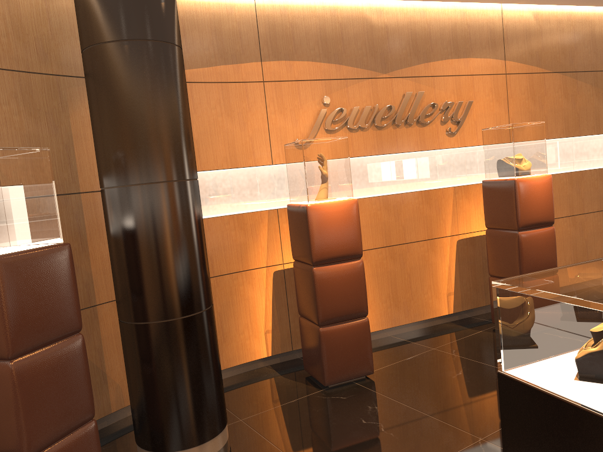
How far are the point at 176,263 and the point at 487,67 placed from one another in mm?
4136

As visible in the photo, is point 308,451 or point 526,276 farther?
point 308,451

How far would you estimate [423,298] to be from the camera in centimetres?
544

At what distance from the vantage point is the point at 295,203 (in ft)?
14.2

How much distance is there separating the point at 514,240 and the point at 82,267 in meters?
3.75

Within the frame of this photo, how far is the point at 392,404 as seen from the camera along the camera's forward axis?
382 cm

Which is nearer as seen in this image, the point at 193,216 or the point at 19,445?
the point at 19,445

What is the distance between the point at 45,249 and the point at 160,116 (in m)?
1.02

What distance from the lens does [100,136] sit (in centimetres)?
313

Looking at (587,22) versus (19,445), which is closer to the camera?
(19,445)

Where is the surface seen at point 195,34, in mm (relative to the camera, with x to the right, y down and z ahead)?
(-894, -1612, 4391)

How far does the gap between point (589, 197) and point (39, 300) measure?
238 inches

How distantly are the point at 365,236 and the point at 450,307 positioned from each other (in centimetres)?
129

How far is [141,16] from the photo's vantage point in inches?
120

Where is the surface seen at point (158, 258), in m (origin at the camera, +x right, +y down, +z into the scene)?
(-0.86, 0.19, 3.14)

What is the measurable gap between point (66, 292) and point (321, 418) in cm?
198

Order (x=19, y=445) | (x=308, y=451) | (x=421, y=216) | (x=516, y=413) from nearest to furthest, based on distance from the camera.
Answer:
(x=516, y=413), (x=19, y=445), (x=308, y=451), (x=421, y=216)

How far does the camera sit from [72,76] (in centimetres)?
375

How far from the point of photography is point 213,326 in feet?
11.3

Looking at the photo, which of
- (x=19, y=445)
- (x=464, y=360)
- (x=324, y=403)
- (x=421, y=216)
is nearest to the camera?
(x=19, y=445)

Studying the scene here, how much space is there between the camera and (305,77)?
4.83 metres

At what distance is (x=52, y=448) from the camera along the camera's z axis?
2.59 metres

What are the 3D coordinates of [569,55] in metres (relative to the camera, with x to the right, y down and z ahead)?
(3.09, -1.97, 6.02)
